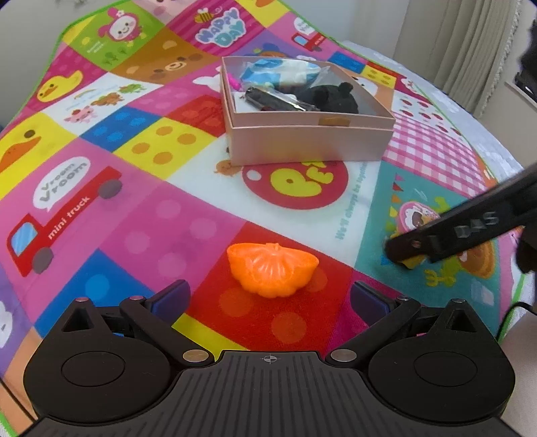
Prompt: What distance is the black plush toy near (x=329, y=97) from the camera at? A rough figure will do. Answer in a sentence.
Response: The camera is separated from the black plush toy near (x=329, y=97) by 28 centimetres.

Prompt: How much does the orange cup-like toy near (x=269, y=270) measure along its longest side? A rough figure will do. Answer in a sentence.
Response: The maximum extent of the orange cup-like toy near (x=269, y=270) is roughly 6 centimetres.

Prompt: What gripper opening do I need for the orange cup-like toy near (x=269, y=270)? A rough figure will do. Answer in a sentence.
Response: The real-world width of the orange cup-like toy near (x=269, y=270) is close to 4 centimetres.

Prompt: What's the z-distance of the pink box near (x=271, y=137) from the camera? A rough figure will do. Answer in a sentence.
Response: The pink box near (x=271, y=137) is at a depth of 25 centimetres.

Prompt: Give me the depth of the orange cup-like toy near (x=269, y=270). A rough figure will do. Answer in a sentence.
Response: From where the picture was taken, the orange cup-like toy near (x=269, y=270) is about 16 centimetres away.

